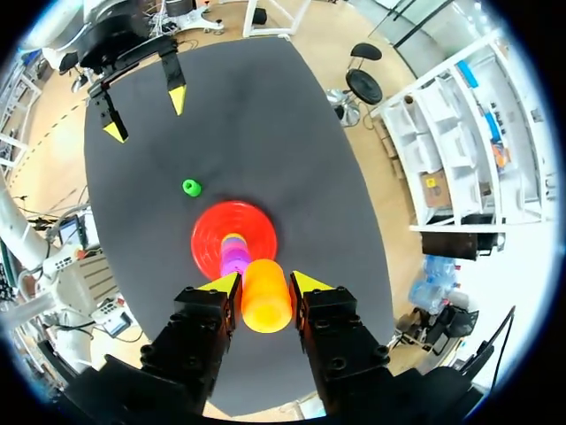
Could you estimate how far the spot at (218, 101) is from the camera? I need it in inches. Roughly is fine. Approximately 15 inches.
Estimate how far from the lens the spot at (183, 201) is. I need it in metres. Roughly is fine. About 0.35 metres.
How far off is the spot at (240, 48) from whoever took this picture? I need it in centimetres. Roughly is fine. Maybe 40 centimetres.
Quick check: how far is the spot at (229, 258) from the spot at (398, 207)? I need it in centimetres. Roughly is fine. ~160 centimetres
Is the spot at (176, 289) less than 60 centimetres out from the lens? yes
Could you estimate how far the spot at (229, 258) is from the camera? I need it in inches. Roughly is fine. That's 7 inches.
